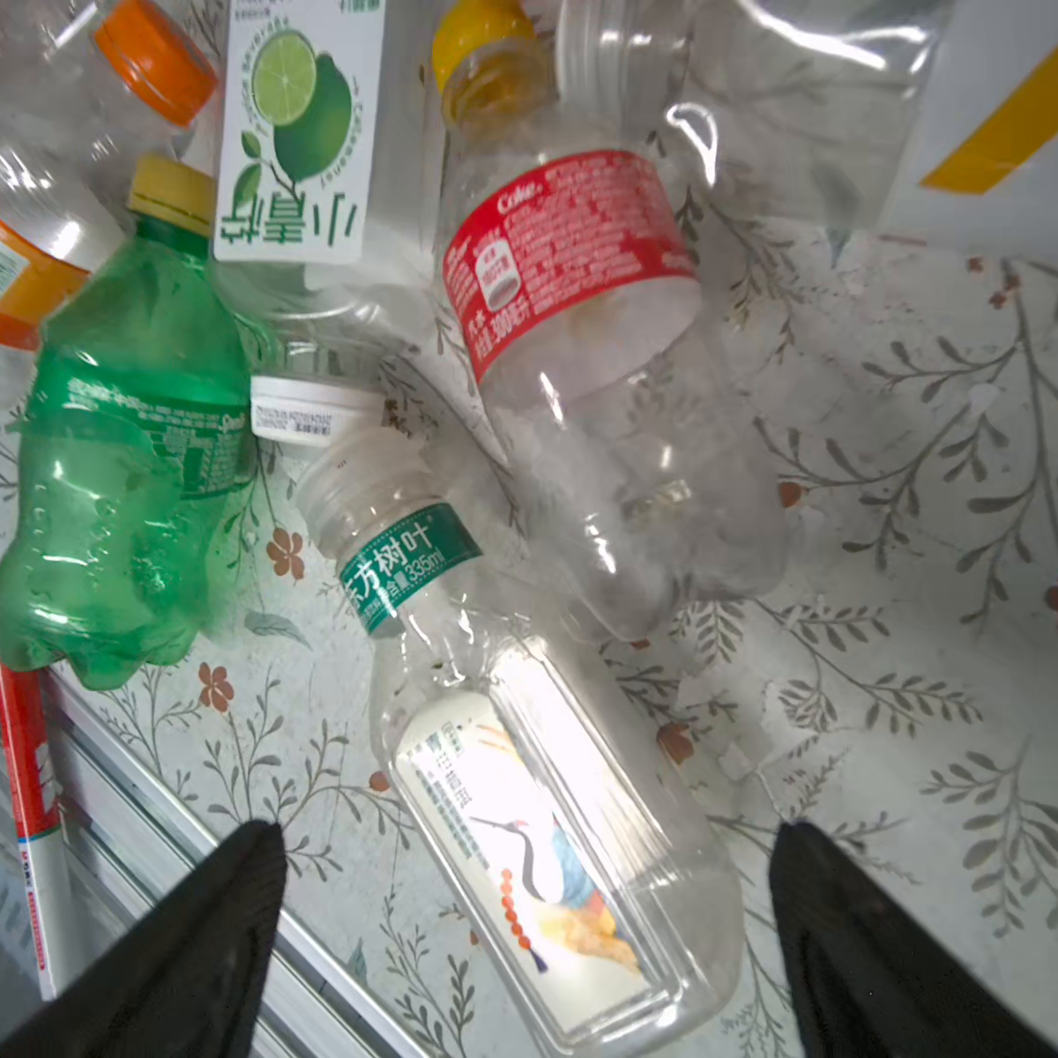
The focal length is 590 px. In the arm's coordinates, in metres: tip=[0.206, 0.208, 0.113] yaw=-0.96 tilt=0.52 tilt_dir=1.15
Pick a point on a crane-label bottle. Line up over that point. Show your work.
Crane-label bottle: pixel (540, 826)
Going straight down, the gripper lands at: (585, 731)
Offset right in the picture ≈ -0.009 m
Offset up in the picture ≈ -0.019 m
Picture right, in the arm's axes = (cos(yaw), sin(yaw)) = (cos(-0.96), sin(-0.96)) = (0.574, -0.819)
Picture up, in the arm's axes = (-sin(yaw), cos(yaw)) = (0.819, 0.574)
Move = offset right * picture right + offset up * picture up = -0.009 * (0.574, -0.819) + (-0.019) * (0.819, 0.574) = (-0.021, -0.004) m
New position = tip + move = (0.206, 0.208) + (-0.021, -0.004) = (0.185, 0.204) m
Length of the move = sqrt((-0.021)^2 + (-0.004)^2) = 0.021 m
Lined up before the move (within 0.02 m)? 0.021 >= 0.02, so no
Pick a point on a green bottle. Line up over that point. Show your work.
Green bottle: pixel (116, 495)
Going straight down, the gripper lands at: (585, 731)
Offset right in the picture ≈ -0.144 m
Offset up in the picture ≈ 0.054 m
Picture right, in the arm's axes = (cos(yaw), sin(yaw)) = (cos(-0.96), sin(-0.96)) = (0.574, -0.819)
Picture up, in the arm's axes = (-sin(yaw), cos(yaw)) = (0.819, 0.574)
Move = offset right * picture right + offset up * picture up = -0.144 * (0.574, -0.819) + 0.054 * (0.819, 0.574) = (-0.038, 0.149) m
New position = tip + move = (0.206, 0.208) + (-0.038, 0.149) = (0.168, 0.357) m
Length of the move = sqrt((-0.038)^2 + 0.149^2) = 0.154 m
Lined up before the move (within 0.02 m)? 0.154 >= 0.02, so no
